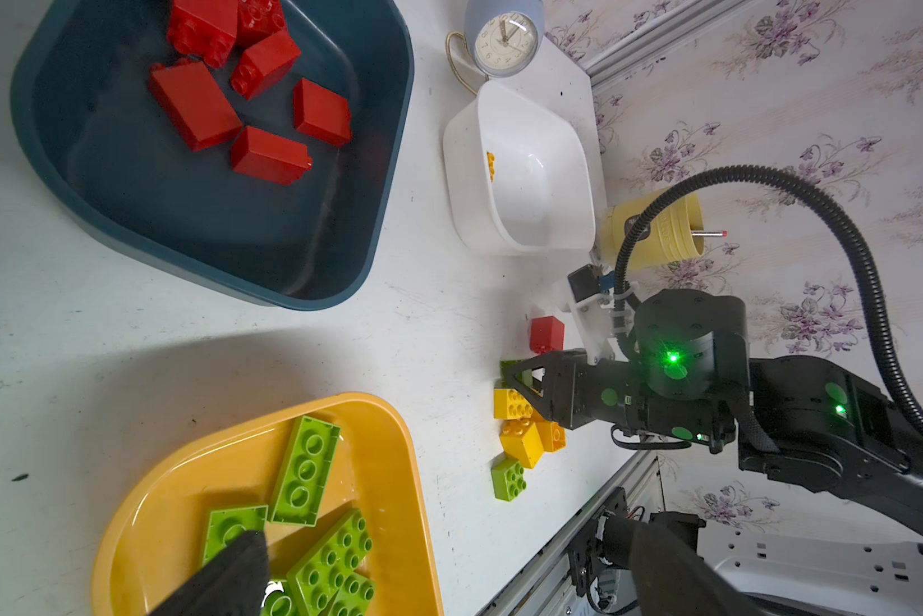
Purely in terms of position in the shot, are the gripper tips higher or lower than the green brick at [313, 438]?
lower
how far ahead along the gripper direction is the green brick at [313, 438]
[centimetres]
14.9 cm
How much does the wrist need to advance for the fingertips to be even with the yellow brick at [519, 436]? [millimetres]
265 mm
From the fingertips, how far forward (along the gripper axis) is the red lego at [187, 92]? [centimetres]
20.1 cm
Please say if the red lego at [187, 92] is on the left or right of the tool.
left
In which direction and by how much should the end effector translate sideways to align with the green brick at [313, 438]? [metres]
0.098 m left
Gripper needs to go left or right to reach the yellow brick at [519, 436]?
right
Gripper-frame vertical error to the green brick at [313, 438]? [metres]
0.096 m down
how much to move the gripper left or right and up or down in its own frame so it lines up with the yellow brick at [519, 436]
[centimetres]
7.6 cm right, 19.7 cm down
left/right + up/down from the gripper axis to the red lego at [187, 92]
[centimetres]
15.6 cm left, 10.6 cm up
